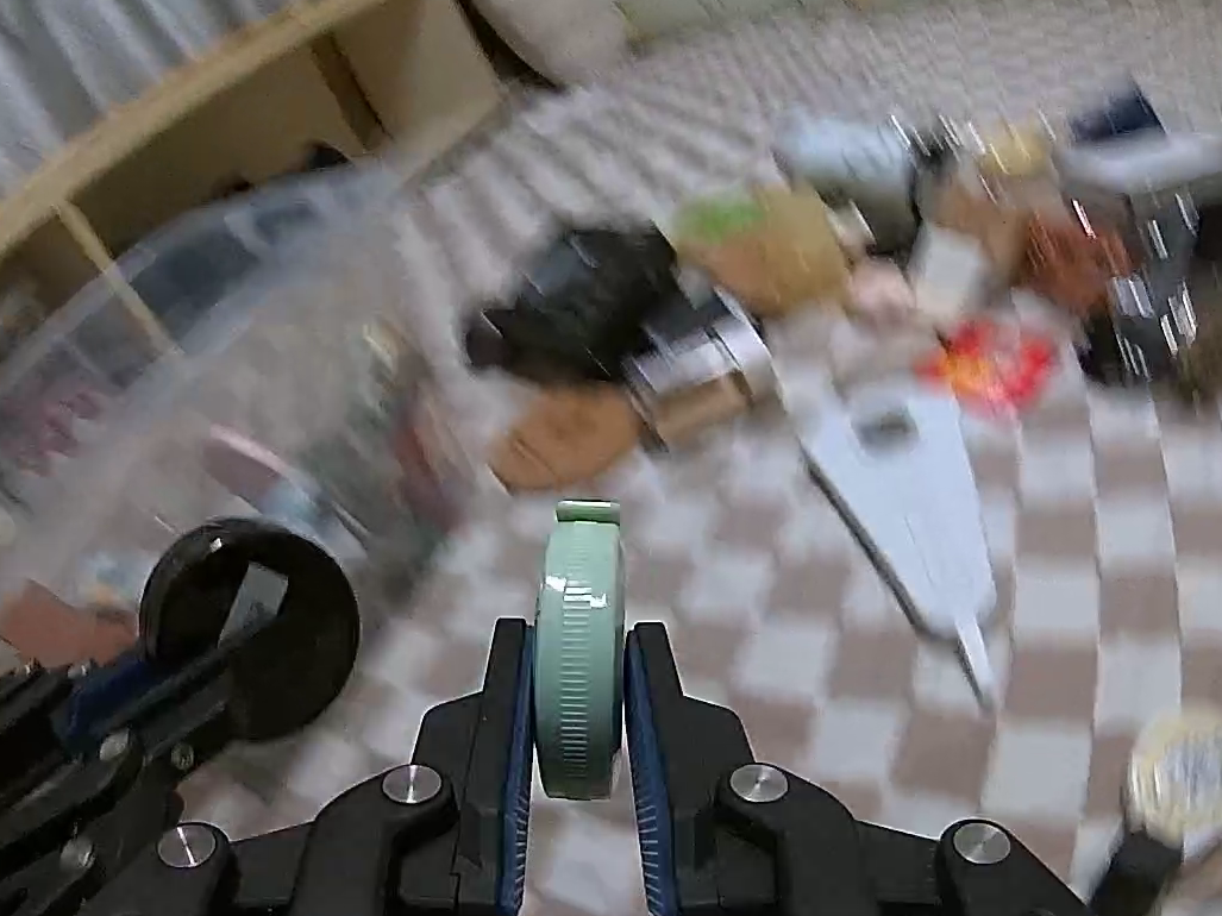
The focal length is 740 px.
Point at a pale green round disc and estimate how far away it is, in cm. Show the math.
Location: (580, 664)
Opposite edges: (533, 648), (622, 652)
Size in the image = √((622 - 533)² + (652 - 648)²) = 89 px
Actual size ≈ 1.3 cm
Depth = focal length · actual size / size in the image = 740 · 1.3 / 89 = 10.8 cm
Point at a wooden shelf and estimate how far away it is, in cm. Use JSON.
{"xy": [193, 140], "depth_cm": 89.2}
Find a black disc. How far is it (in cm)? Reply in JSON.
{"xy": [252, 628], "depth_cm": 13.6}
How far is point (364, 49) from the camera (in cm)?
107.2
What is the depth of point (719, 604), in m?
0.340
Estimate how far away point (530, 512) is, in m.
0.438
